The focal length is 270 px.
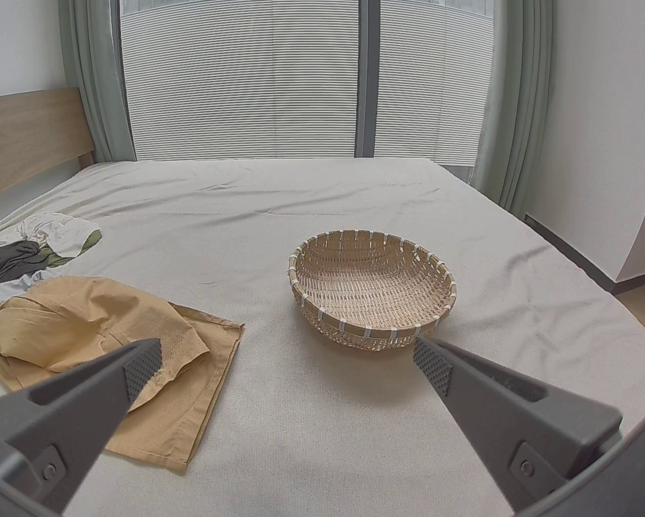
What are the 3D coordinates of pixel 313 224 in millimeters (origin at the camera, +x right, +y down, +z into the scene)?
(-23, -91, 716)

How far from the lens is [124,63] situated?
987 millimetres

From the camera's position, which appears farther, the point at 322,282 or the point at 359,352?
the point at 322,282

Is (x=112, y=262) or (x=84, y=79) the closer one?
(x=112, y=262)

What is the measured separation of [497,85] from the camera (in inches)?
43.80

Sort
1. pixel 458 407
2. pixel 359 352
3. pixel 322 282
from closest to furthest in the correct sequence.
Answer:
pixel 458 407 → pixel 359 352 → pixel 322 282

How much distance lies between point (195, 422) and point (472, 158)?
1.742m

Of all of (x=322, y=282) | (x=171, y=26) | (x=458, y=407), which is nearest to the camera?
(x=458, y=407)

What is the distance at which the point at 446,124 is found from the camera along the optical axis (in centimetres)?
131.8

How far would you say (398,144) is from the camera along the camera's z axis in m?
1.369

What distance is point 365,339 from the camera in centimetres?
33.5

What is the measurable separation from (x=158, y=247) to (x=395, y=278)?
21.62 inches

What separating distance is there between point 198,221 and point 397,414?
0.656m

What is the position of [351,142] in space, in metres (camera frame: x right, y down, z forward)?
(0.178, -0.660, 1.441)

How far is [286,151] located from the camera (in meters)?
1.410

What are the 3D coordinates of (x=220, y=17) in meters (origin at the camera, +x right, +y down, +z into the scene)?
(-0.503, -1.221, 0.955)

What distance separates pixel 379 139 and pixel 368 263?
1.038m

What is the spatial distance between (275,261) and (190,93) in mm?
1224

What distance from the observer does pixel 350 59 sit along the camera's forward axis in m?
1.186

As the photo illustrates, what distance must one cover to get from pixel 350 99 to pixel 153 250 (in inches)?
50.11

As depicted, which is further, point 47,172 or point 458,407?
point 47,172

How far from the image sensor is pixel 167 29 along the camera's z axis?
3.064 ft

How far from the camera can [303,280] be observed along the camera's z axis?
49.7cm
